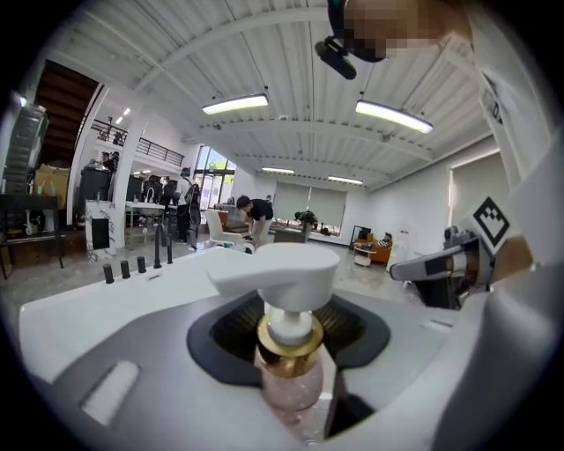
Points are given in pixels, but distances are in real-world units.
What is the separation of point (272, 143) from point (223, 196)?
2743 mm

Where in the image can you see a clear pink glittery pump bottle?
(292, 388)

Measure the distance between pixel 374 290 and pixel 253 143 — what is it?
4.442m

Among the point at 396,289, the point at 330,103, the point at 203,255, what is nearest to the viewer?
the point at 203,255

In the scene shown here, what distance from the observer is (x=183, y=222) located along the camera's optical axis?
2382mm

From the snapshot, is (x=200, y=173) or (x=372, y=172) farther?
(x=200, y=173)

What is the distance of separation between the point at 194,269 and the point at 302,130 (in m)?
2.735

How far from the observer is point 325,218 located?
15.914 ft

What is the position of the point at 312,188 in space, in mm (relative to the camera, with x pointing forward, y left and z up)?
(4840, -1019, 1369)

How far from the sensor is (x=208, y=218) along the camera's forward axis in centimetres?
143.6

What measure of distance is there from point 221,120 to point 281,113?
1.393 metres

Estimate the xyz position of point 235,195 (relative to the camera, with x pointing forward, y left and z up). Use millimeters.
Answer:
(4874, 1893, 1132)

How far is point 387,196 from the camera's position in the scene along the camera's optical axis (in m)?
3.969

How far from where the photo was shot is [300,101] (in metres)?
1.685

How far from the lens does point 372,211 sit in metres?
4.658

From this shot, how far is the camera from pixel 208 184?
4.747 m

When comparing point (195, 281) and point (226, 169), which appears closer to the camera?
point (195, 281)

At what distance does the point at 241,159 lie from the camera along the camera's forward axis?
441.6 centimetres
